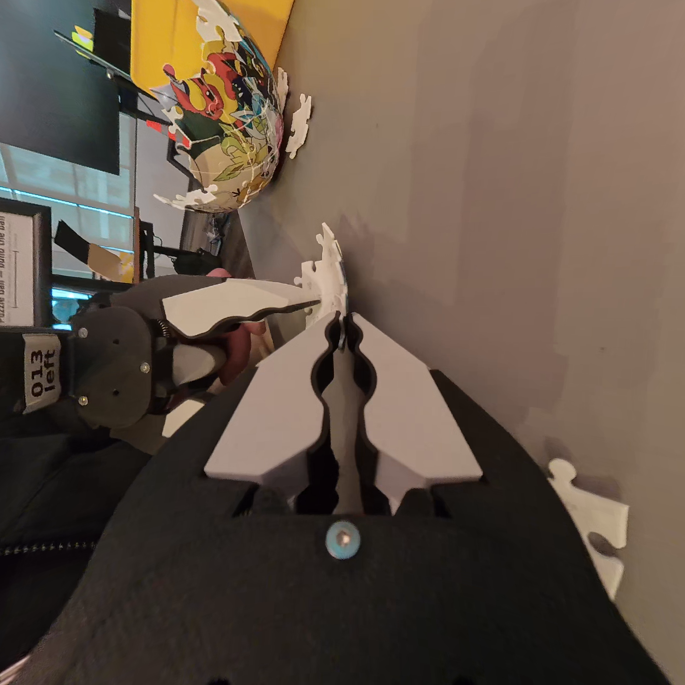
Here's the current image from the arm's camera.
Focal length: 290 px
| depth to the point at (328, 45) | 0.185 metres. |
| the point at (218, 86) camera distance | 0.163 metres. |
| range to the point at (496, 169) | 0.097 metres. |
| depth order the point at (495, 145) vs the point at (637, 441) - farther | The point at (495, 145). |
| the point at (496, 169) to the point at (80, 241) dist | 2.994 metres. |
